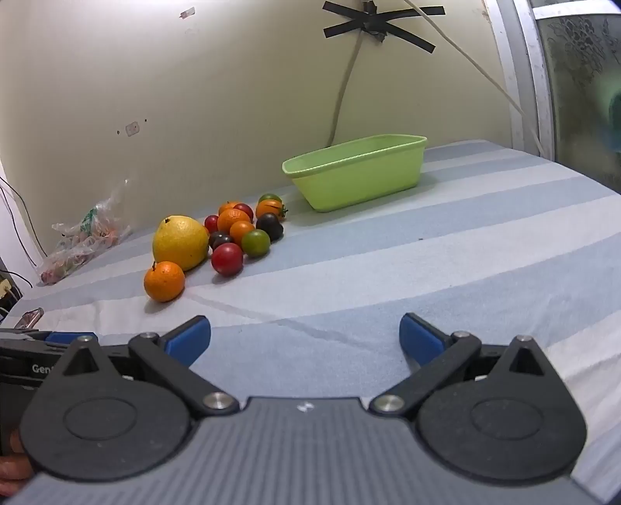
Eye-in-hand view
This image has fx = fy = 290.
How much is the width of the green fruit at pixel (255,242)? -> approx. 0.027 meters
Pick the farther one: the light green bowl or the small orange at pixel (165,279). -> the light green bowl
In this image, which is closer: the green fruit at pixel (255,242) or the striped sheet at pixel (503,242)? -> the striped sheet
